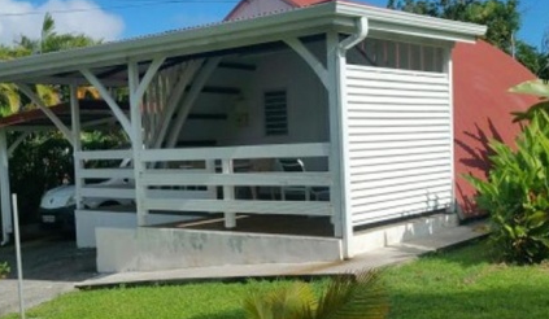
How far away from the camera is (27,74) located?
12312 mm

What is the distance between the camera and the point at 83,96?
2066cm

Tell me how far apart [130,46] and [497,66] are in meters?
7.63

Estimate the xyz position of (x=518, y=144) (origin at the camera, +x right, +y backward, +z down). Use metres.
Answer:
(2.79, -8.12, -0.17)

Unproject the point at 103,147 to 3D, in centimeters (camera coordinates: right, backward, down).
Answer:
(-448, -1892, -32)

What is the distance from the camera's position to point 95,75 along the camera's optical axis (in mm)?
11812

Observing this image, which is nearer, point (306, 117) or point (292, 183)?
point (292, 183)

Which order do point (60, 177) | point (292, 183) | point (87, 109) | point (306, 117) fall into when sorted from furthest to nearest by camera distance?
point (60, 177) > point (87, 109) > point (306, 117) > point (292, 183)

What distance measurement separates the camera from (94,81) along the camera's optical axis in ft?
36.8

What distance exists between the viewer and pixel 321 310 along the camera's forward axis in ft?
11.7

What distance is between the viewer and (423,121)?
32.9ft

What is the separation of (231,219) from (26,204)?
9677 millimetres

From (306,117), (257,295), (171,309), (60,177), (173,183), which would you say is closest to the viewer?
(257,295)

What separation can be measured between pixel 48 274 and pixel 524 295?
7729 mm

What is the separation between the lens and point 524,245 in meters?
7.52

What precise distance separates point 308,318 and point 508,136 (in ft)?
31.1

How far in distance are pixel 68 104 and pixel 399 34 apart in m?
8.14

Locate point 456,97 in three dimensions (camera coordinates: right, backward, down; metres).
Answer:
(2.94, -11.54, -1.00)

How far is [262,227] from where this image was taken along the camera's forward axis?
32.9 ft

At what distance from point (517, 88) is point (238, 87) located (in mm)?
5228

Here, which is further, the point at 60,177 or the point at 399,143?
the point at 60,177

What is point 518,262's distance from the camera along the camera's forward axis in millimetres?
7534

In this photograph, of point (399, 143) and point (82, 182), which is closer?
point (399, 143)
